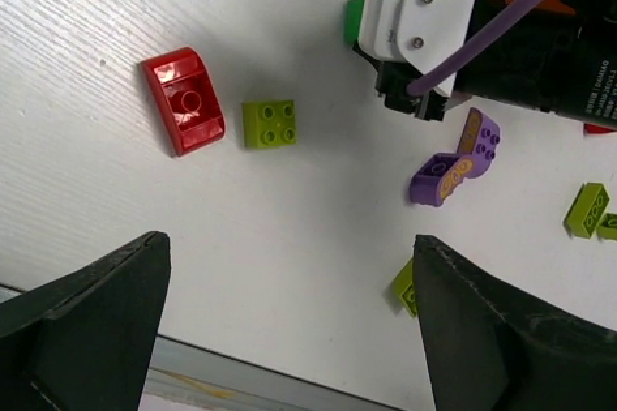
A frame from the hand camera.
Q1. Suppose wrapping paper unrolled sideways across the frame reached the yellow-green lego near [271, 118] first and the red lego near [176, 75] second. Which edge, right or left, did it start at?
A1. Right.

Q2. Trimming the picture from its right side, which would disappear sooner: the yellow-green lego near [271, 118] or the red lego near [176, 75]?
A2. The yellow-green lego.

